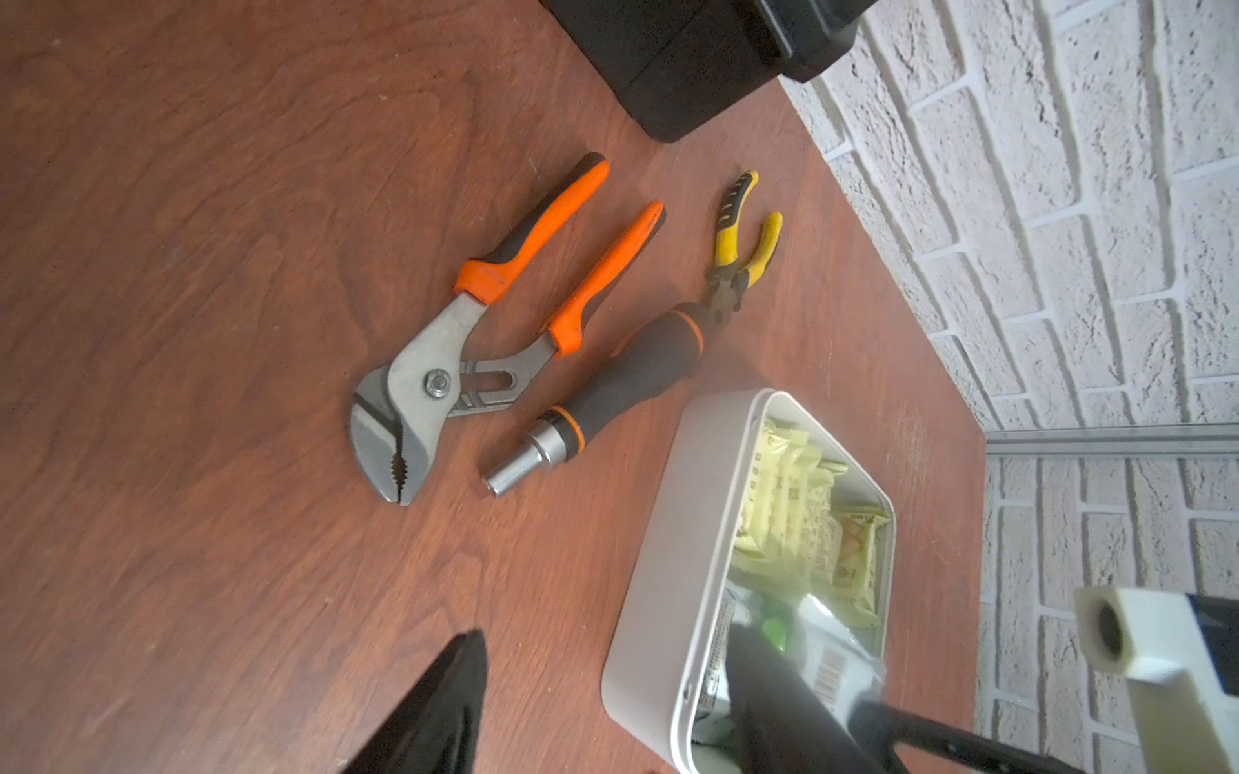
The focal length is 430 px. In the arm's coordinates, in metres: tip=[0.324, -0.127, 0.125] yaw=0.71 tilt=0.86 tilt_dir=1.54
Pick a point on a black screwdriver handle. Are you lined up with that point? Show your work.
Black screwdriver handle: pixel (624, 382)
Spot straight below the gripper: (447, 551)
Gap right in the image ≈ 0.075 m
Gap up in the image ≈ 0.072 m
Image right, in the arm's axes = (cos(yaw), sin(yaw)) = (cos(0.71), sin(0.71)) = (0.758, 0.652)
Image up, in the arm's axes = (-sin(yaw), cos(yaw)) = (-0.652, 0.758)
Move = gap right × image right + gap up × image up = 0.075 × (0.758, 0.652) + 0.072 × (-0.652, 0.758) = (0.010, 0.103) m
New position = tip + move = (0.324, -0.127) + (0.010, 0.103) = (0.334, -0.024) m
Distance to move = √(0.010² + 0.103²) = 0.103 m
Lined up (within 0.02 m)? 0.103 ≥ 0.02, so no
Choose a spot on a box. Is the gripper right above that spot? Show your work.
Box: pixel (675, 536)
Spot straight below the gripper: (447, 551)
Gap right in the image ≈ 0.112 m
Gap up in the image ≈ -0.003 m
Image right, in the arm's axes = (cos(yaw), sin(yaw)) = (cos(0.71), sin(0.71)) = (0.758, 0.652)
Image up, in the arm's axes = (-sin(yaw), cos(yaw)) = (-0.652, 0.758)
Move = gap right × image right + gap up × image up = 0.112 × (0.758, 0.652) + (-0.003) × (-0.652, 0.758) = (0.087, 0.071) m
New position = tip + move = (0.324, -0.127) + (0.087, 0.071) = (0.411, -0.056) m
Distance to move = √(0.087² + 0.071²) = 0.112 m
Lined up (within 0.02 m)? 0.112 ≥ 0.02, so no
